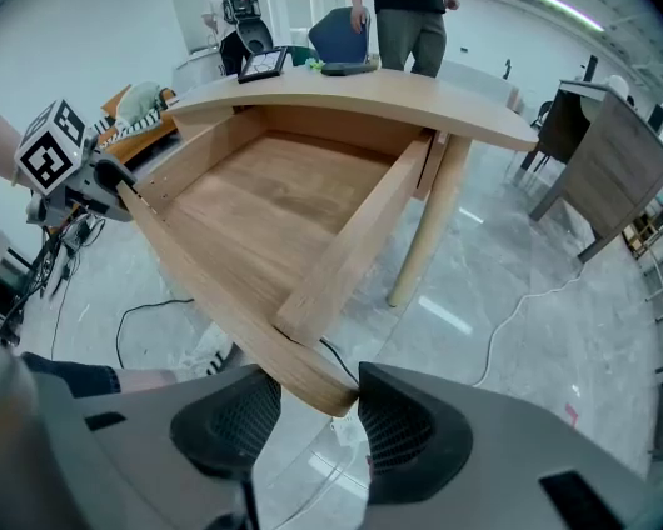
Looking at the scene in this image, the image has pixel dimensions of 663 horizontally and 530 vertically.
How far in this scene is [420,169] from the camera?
20.4cm

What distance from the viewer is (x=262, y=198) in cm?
21.8

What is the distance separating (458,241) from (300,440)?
2.577ft

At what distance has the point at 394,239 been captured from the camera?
2.068 ft

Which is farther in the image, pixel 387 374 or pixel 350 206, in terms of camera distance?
pixel 350 206

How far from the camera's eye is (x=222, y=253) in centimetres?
18.0

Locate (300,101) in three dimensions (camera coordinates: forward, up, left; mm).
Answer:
(185, 199, 34)

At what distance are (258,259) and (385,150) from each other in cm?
22.8

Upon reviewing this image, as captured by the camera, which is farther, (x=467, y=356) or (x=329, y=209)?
(x=467, y=356)

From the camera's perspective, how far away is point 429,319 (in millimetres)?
484

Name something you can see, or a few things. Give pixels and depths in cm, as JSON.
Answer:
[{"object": "table leg", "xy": [425, 230], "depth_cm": 30.2}]

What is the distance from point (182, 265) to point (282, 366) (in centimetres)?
9.9

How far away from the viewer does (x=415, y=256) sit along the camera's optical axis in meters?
0.351

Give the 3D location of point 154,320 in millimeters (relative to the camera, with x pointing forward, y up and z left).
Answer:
(473, -189, 603)

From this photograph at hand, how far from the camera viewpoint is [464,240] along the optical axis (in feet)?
2.060

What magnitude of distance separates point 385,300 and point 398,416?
46.7cm

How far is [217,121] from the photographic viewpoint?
33.1 centimetres

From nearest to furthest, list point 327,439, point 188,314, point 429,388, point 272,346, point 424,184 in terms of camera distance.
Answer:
point 429,388 → point 272,346 → point 424,184 → point 327,439 → point 188,314
